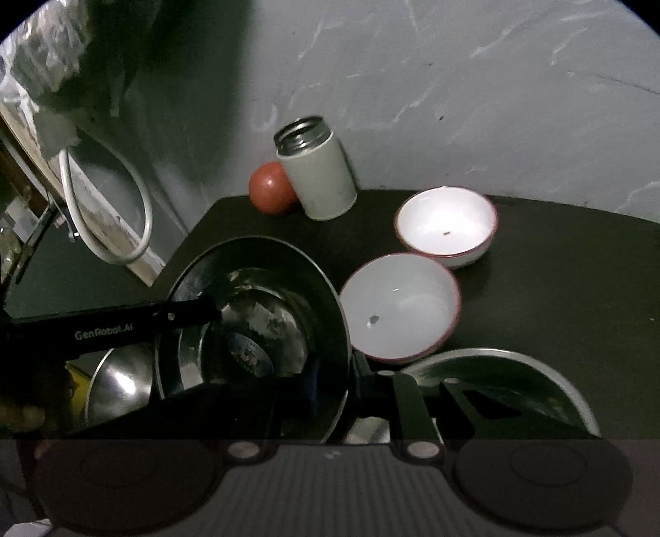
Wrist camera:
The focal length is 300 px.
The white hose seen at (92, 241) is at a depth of 38.7 centimetres.
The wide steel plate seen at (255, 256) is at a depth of 17.8 centimetres.
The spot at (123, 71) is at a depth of 20.7 centimetres.
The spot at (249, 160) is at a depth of 39.6 centimetres.
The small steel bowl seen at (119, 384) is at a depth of 26.6 centimetres.
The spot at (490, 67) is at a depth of 18.4 centimetres.
